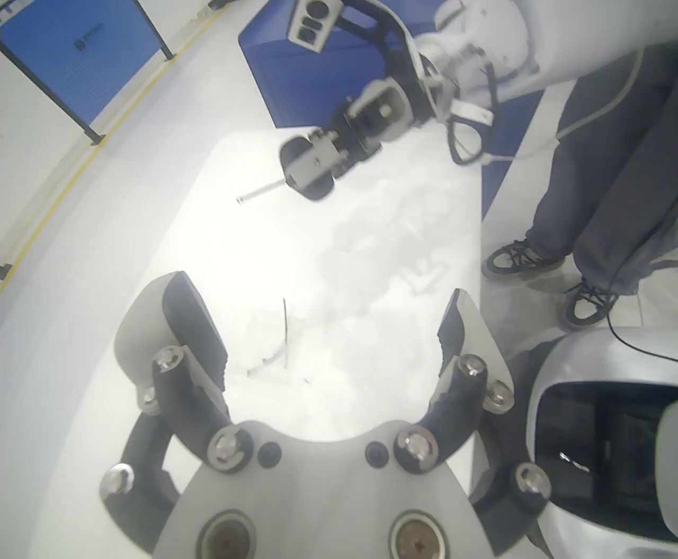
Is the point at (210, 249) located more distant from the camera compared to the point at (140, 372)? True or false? True
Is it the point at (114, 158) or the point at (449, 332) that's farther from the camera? point at (114, 158)
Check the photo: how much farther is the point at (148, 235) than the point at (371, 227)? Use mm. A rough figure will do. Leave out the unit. 1164
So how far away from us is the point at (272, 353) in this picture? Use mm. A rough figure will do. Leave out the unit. 373
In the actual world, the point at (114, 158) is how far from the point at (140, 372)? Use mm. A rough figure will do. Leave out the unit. 2979
